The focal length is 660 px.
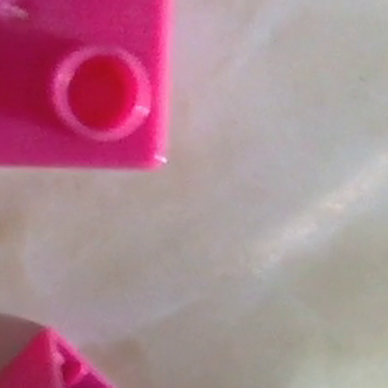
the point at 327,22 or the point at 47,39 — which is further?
the point at 327,22

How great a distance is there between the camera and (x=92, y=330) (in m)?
0.092

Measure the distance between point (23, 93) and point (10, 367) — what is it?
0.042m

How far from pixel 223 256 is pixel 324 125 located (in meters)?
0.023

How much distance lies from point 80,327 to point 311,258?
3.5 cm

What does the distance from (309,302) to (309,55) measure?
0.116ft

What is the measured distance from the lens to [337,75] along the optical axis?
0.318 feet

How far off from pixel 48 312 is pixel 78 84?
38mm

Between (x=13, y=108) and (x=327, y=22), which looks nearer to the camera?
(x=13, y=108)

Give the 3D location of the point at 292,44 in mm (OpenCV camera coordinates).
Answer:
(13, -20, 95)

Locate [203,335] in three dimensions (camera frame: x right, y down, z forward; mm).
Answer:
(1, 21, 96)

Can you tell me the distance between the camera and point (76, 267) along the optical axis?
90 mm

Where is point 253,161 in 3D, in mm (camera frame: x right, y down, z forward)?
(8, -4, 95)

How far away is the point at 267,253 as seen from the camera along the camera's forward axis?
3.82 inches

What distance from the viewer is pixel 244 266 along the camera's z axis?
0.096 metres

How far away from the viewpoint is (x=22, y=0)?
0.212ft

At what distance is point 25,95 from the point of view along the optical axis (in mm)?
66

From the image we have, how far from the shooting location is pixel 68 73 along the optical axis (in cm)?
6.4

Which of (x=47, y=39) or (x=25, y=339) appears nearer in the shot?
(x=47, y=39)

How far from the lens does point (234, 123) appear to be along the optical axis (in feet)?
0.308
